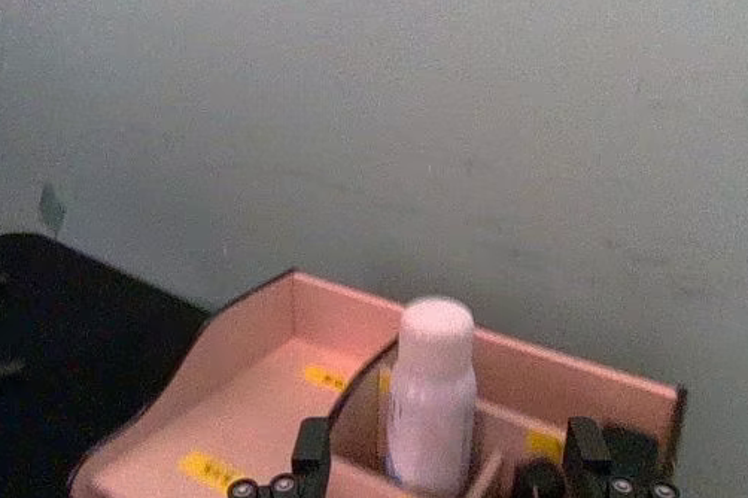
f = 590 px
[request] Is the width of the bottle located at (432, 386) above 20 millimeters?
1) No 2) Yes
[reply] 2
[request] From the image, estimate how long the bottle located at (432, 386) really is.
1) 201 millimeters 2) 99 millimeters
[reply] 2
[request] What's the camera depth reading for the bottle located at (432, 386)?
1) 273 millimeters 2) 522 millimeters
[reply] 1
